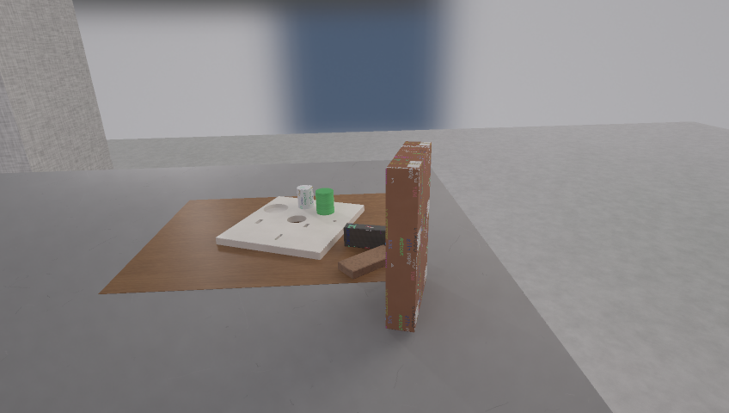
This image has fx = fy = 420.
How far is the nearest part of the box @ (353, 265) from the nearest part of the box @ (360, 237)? 4 mm.
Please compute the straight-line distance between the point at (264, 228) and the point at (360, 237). 146 mm.
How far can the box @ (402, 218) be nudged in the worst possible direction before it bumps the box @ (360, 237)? 62 mm.
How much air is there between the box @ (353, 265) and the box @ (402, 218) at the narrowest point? 29 mm.
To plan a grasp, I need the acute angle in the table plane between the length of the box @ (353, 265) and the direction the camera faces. 52°.
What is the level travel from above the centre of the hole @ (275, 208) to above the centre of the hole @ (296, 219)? 62 mm.
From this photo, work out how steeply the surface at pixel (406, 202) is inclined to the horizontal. 90°.
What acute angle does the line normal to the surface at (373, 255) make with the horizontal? 90°.
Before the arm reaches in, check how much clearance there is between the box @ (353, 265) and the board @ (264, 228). 34 mm.
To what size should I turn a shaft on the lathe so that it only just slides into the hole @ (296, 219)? 29 mm.
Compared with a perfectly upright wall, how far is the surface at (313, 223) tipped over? 90°.
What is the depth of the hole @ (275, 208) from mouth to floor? 6 mm.
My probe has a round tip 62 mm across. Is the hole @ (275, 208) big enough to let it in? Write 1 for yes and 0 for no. 0
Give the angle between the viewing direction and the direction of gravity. 69°.
